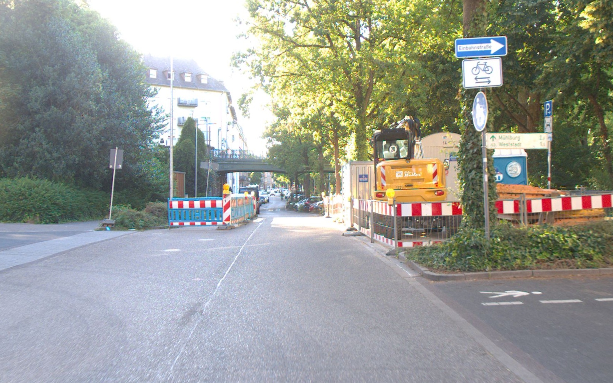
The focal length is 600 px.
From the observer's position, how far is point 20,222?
21.5m

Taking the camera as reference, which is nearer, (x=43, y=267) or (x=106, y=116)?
(x=43, y=267)

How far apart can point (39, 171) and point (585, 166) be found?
23106 millimetres

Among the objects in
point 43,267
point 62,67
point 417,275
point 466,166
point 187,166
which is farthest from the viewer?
point 187,166

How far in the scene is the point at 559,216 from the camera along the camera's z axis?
41.3ft

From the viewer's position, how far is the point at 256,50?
85.0ft

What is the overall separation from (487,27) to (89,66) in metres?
21.0

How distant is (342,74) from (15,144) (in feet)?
47.4

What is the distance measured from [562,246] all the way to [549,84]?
58.9ft

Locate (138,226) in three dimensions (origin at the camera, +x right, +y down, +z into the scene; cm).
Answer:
(-588, 118, 2091)

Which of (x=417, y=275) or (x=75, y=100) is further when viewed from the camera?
(x=75, y=100)

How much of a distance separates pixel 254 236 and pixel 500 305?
10784 millimetres

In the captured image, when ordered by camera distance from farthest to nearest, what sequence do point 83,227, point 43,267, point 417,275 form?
point 83,227, point 43,267, point 417,275

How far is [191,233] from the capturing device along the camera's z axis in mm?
19218

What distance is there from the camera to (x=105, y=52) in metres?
29.9

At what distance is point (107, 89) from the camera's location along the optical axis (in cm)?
2694

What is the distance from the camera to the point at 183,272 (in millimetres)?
10067

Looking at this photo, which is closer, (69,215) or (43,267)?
(43,267)

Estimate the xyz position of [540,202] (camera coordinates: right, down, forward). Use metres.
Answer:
(4.62, 0.20, 11.91)

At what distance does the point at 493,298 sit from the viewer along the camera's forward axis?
7.51 meters

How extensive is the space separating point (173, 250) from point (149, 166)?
18351 millimetres

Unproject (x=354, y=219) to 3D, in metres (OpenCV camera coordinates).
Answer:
(1.59, 0.89, 20.00)

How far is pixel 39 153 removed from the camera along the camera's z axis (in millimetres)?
24432
